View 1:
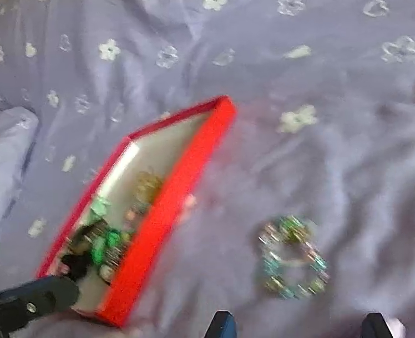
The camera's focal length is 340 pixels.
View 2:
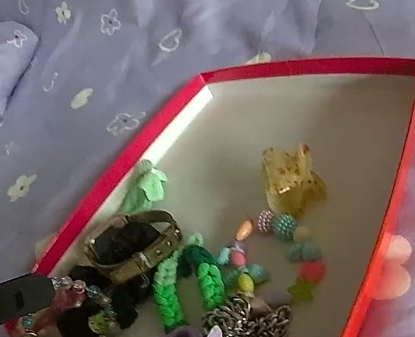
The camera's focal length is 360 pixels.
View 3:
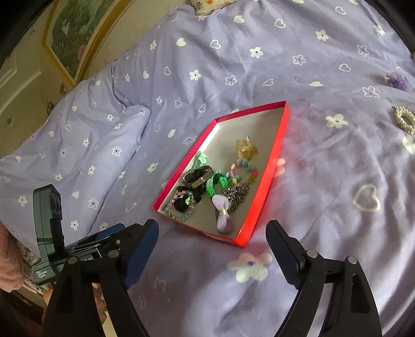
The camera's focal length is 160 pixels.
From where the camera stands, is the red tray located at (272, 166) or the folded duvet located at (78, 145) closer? The red tray
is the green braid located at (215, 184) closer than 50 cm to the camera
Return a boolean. True
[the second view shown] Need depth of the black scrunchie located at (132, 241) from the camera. 20.9 cm
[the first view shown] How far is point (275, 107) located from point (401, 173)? 18.4 cm
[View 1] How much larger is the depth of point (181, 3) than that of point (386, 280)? 43.7 cm
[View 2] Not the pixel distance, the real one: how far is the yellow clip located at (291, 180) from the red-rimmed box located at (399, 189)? 5.8 cm
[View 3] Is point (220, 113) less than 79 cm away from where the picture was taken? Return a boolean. True
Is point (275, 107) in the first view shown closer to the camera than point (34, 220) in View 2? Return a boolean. False
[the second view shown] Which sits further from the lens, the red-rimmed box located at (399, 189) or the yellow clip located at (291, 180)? The yellow clip
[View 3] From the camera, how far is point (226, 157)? 31.5 cm
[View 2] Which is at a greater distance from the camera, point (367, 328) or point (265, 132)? Point (265, 132)
